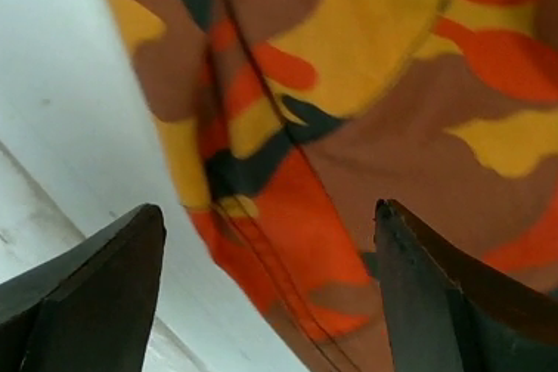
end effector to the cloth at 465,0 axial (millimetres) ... 73
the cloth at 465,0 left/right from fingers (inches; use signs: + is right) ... 2.5
